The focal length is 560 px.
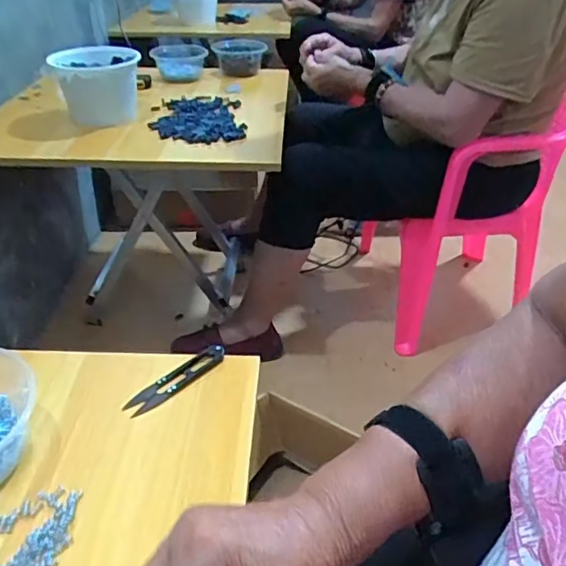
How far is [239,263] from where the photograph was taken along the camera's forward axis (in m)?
1.506

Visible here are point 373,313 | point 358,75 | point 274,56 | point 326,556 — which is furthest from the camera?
point 274,56

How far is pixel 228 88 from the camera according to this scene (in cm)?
119.5

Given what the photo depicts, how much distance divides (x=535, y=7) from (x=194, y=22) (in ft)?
4.130

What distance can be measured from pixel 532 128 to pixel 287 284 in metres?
0.569

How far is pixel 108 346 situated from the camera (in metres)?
1.398

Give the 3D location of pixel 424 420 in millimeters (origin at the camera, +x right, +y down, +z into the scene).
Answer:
(85, 82, 333)

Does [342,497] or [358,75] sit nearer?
[342,497]

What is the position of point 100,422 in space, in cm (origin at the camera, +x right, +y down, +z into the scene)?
(-15.5, 11.9, 47.4)

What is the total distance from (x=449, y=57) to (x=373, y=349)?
0.655 metres

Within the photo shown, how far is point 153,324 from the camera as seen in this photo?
142.0 cm

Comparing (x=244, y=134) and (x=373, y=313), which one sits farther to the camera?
(x=373, y=313)

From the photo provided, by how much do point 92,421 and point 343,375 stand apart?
84.3cm

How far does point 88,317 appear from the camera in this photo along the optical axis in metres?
1.393

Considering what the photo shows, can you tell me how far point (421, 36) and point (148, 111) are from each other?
22.22 inches

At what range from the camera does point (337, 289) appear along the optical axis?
1481 millimetres

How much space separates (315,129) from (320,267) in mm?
419

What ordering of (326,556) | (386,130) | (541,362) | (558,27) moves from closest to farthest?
(326,556), (541,362), (558,27), (386,130)

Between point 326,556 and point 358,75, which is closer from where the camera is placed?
point 326,556

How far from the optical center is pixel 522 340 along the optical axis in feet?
1.115

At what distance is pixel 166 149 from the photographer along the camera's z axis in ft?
3.113

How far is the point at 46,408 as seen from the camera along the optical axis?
1.588ft

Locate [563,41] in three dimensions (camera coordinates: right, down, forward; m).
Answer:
(0.467, -0.403, 0.925)
